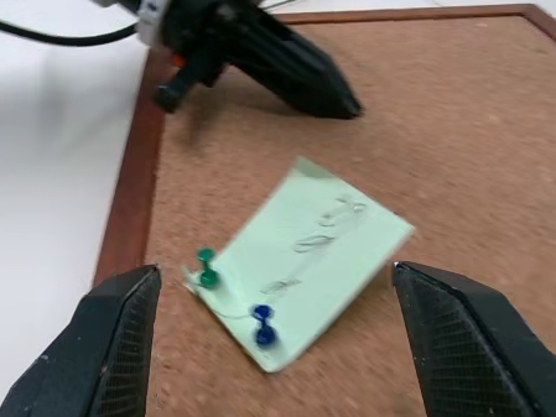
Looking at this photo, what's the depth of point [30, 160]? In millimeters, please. It's about 243 millimeters away.
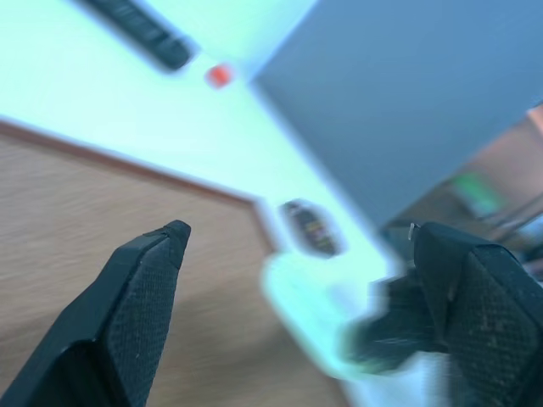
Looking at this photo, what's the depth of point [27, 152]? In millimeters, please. It's about 200 millimeters away.
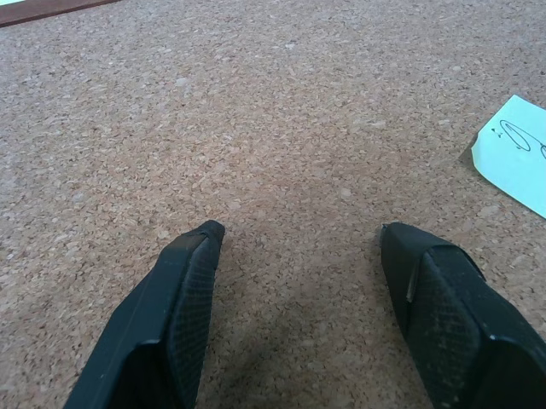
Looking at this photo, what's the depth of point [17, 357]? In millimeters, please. It's about 86 millimeters away.
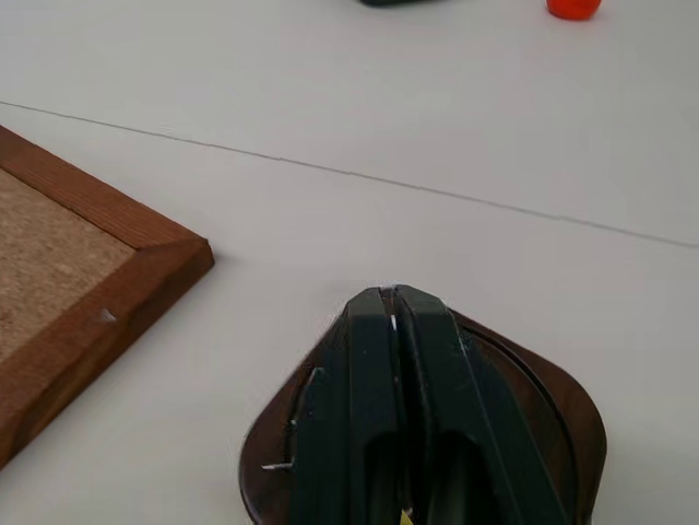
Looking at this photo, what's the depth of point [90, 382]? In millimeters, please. It's about 124 millimeters away.
